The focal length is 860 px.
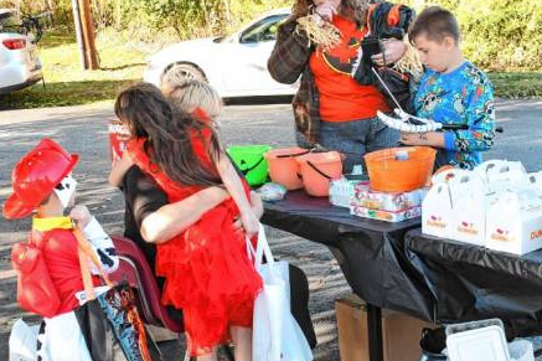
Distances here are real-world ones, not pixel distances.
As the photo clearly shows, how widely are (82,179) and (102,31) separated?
14.0 metres

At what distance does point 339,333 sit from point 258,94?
9037 mm

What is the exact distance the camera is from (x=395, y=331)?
367 cm

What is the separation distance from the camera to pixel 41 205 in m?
3.24

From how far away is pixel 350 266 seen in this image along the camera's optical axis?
325 centimetres

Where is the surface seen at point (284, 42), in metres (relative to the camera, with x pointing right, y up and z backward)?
(0.07, 0.66, -4.11)

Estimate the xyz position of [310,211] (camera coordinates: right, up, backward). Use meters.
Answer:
(0.16, -0.12, -3.48)

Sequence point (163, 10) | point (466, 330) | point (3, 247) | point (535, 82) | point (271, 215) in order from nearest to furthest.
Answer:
point (466, 330)
point (271, 215)
point (3, 247)
point (535, 82)
point (163, 10)

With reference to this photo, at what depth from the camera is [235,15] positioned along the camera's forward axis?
19.5 meters

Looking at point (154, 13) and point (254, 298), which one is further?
point (154, 13)

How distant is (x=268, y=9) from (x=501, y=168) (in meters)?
16.2

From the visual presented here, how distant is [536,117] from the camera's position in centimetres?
1052

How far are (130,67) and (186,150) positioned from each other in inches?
597

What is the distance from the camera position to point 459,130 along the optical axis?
11.6 ft

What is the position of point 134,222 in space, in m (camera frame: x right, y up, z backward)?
(-0.60, -0.19, -3.78)

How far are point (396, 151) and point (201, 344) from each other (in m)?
1.05

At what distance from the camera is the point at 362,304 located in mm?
3863

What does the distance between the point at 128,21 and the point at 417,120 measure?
18.1 metres

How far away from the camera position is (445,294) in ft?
10.1

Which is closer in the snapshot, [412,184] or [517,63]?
[412,184]

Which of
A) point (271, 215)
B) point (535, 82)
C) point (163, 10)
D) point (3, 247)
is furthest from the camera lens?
point (163, 10)

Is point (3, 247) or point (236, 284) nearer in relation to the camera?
point (236, 284)

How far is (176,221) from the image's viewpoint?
320cm
